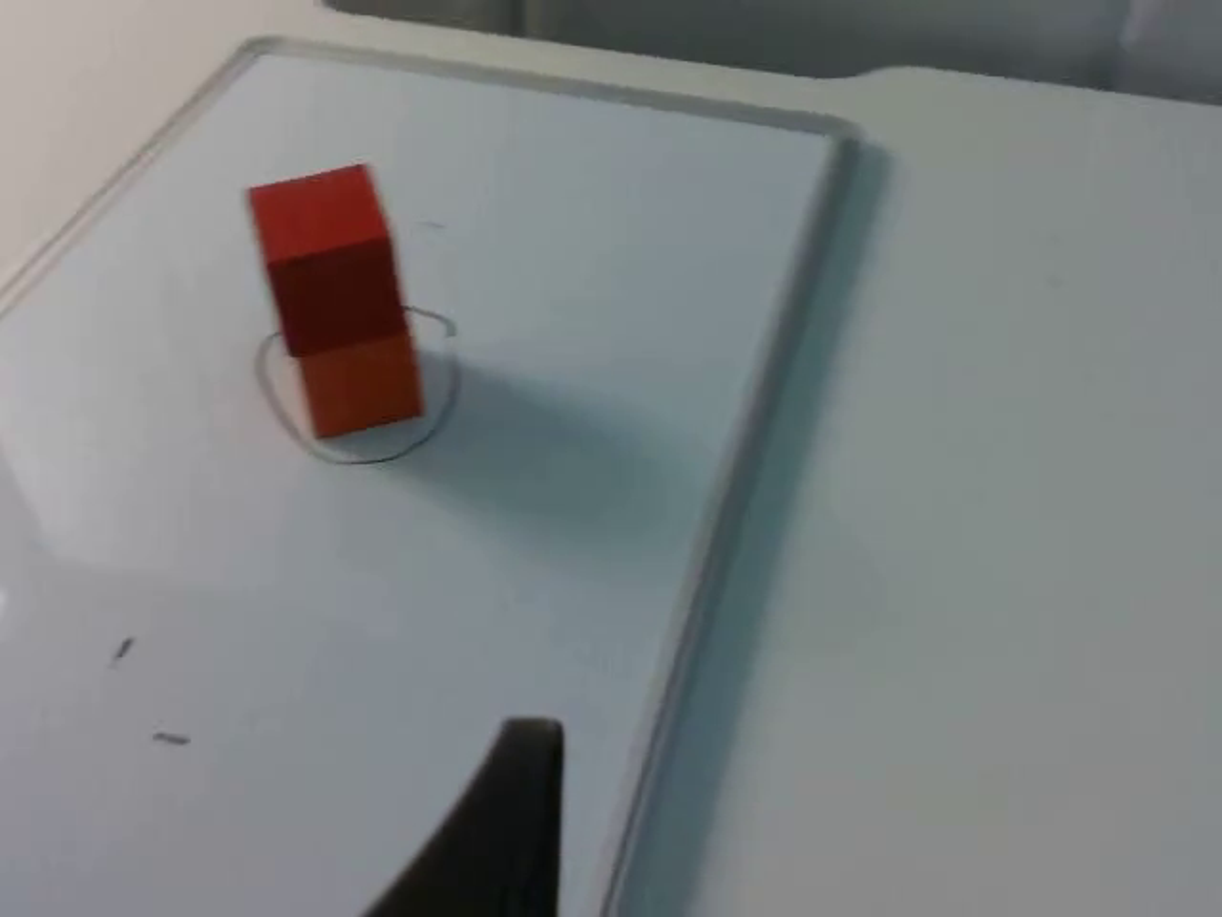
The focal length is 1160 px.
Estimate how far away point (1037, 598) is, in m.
0.46
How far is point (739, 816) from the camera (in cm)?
40.0
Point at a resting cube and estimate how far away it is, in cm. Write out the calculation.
Position in the image: (319, 224)
Edge pixels: (309, 176), (369, 425)
Apparent size = √((369 − 309)² + (425 − 176)²) = 256 px
Actual size ≈ 10.6 cm
Depth = focal length × actual size / apparent size = 1160 × 10.6 / 256 = 48.0 cm
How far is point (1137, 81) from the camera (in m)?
0.71
